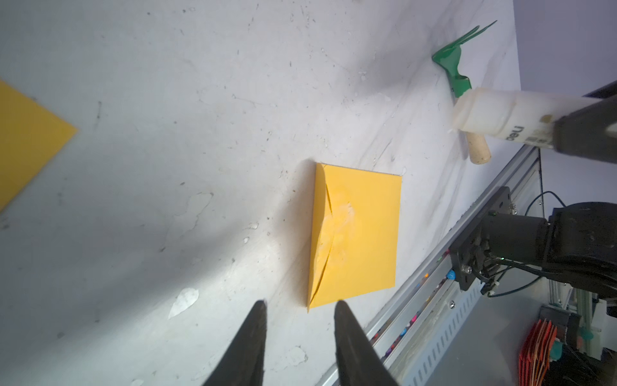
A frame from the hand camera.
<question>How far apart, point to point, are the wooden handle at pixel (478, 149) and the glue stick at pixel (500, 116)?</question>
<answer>Approximately 0.200 m.</answer>
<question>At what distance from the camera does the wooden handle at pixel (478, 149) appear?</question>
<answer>Depth: 0.283 m.</answer>
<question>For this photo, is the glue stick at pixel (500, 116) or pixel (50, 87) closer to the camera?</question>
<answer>Pixel (50, 87) is in front.</answer>
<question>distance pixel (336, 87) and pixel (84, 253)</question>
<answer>~0.193 m</answer>
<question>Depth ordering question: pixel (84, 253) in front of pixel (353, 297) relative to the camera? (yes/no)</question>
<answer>Yes.</answer>
